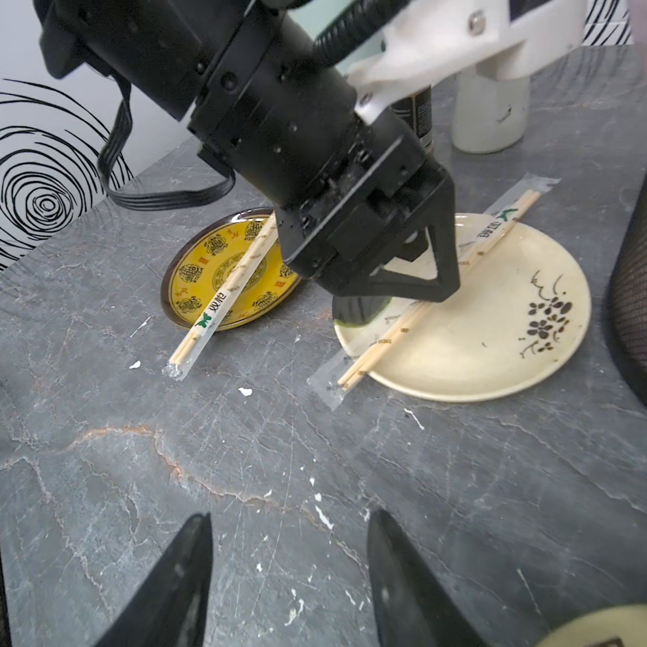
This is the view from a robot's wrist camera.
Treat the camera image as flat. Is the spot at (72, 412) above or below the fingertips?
above
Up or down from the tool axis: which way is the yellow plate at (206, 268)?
down
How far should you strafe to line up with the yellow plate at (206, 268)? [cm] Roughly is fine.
9 left
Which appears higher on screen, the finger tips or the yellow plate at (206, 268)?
the yellow plate at (206, 268)
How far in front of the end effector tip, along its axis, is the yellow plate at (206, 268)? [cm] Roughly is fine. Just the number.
29
